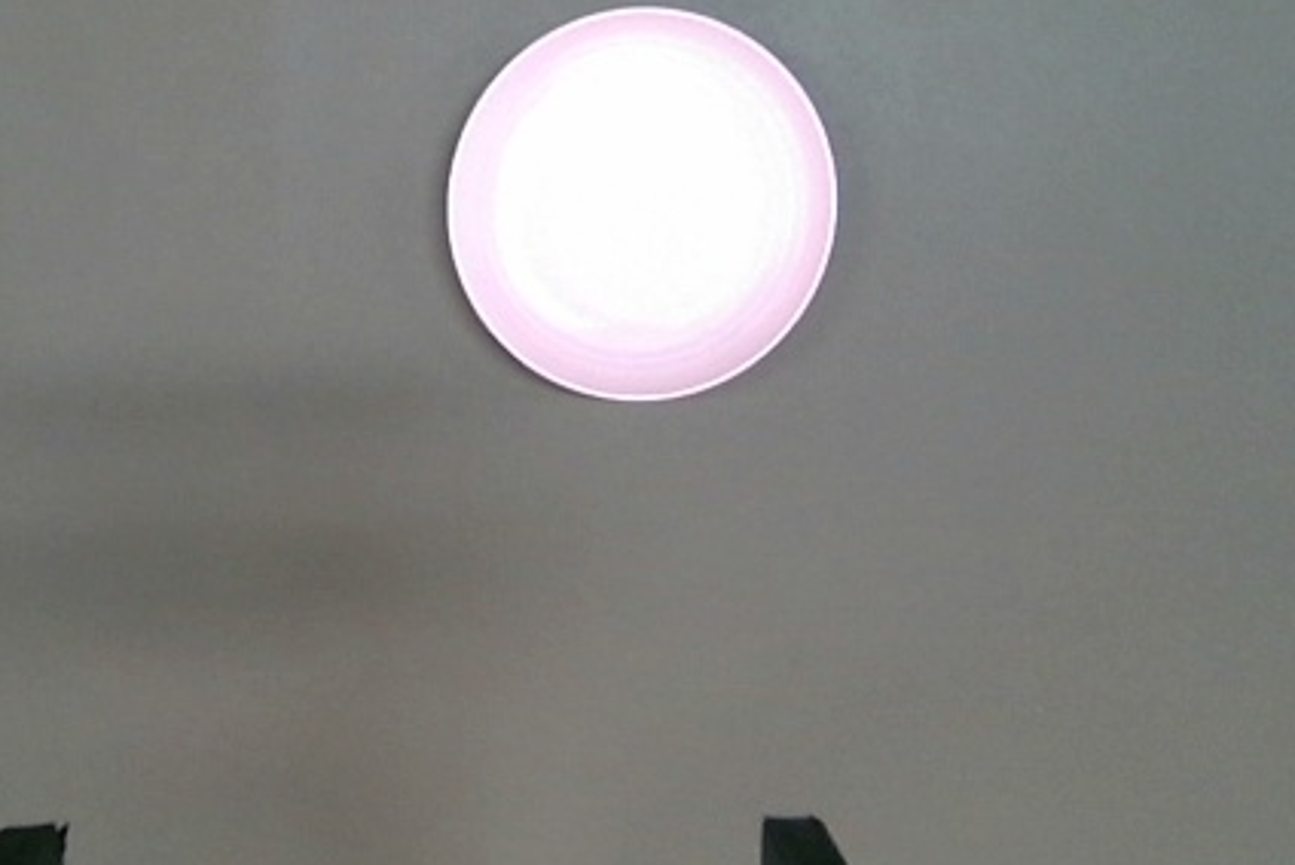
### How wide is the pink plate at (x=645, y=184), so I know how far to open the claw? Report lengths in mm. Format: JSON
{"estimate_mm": 197}

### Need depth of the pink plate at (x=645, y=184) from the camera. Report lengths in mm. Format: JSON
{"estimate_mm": 616}

